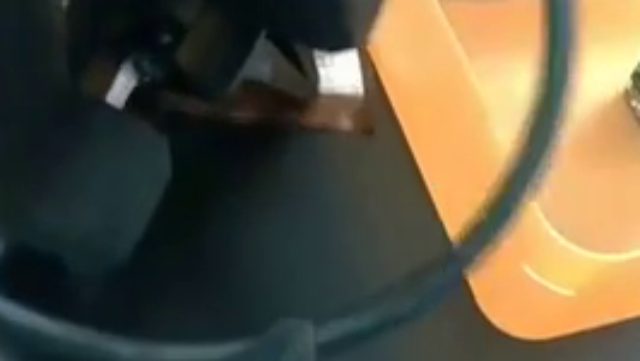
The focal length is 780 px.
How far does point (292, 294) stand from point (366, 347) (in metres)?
0.030

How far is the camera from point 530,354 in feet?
0.835

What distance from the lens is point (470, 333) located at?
0.257 meters

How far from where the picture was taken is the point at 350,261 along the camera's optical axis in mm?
268

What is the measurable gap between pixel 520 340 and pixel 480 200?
0.174ft

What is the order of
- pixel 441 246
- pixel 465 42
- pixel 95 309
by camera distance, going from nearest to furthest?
pixel 95 309 → pixel 441 246 → pixel 465 42

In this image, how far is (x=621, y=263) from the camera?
205 mm

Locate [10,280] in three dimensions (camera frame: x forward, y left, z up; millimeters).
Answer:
(248, 92, -31)

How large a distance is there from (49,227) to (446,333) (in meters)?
0.126

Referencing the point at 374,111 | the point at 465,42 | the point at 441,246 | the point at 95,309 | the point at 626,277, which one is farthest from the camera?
the point at 465,42

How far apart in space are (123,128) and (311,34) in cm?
5.8

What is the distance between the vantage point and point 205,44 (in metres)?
0.226

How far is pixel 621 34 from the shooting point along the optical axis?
367 mm

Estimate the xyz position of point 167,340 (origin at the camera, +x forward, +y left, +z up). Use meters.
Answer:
(0.242, 0.045, -0.049)

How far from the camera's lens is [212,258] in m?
0.262

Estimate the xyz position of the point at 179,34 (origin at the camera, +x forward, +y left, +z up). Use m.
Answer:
(0.225, 0.038, 0.040)

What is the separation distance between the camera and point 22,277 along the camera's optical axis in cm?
24.9

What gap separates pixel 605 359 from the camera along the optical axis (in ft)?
0.844

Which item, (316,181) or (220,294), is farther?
(316,181)

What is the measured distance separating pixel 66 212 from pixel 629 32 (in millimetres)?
279

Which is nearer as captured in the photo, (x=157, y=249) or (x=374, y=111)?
(x=157, y=249)

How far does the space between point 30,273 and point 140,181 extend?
5.6cm

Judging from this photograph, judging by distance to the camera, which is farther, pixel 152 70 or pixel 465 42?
pixel 465 42
